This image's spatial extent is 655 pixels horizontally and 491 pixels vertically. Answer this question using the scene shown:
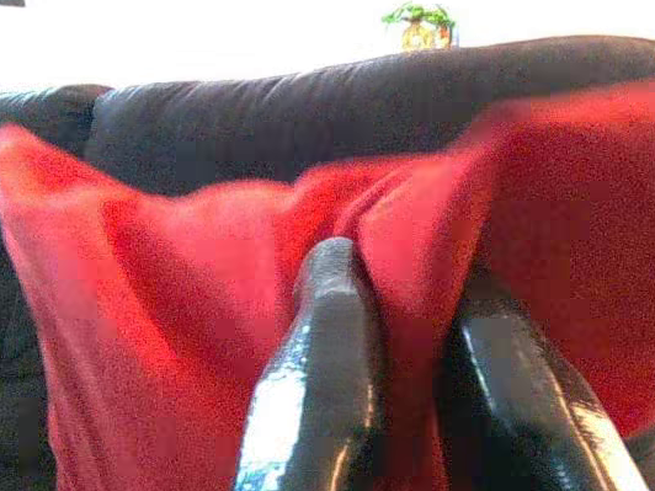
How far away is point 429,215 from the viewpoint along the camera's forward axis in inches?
2.61

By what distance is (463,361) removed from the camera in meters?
0.060

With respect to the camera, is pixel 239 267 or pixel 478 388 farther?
pixel 239 267

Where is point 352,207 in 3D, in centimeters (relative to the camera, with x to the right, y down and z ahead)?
(0.5, -0.8, 9.9)

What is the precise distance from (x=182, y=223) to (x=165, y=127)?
0.509 m

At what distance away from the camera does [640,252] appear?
87 mm

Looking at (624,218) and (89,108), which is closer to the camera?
(624,218)

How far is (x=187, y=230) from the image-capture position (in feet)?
0.399

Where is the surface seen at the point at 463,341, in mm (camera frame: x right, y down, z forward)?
(17, 12, 61)

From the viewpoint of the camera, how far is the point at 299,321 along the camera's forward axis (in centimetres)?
6.2

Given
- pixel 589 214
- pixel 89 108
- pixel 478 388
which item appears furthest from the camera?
pixel 89 108

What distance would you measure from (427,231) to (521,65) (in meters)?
0.478

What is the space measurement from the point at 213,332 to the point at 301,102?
0.464 m

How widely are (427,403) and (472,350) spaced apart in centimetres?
1.1

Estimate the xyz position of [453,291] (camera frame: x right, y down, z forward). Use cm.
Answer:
(1.6, 0.6, 6.4)

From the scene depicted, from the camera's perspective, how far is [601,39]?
48.0cm

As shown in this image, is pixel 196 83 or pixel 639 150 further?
pixel 196 83

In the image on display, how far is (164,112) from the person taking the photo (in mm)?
597

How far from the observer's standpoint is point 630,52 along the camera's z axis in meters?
0.462

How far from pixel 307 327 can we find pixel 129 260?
0.076m

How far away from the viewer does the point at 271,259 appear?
0.105 metres

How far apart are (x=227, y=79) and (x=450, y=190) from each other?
1.938 ft

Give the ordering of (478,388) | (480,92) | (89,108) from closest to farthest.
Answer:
(478,388) < (480,92) < (89,108)
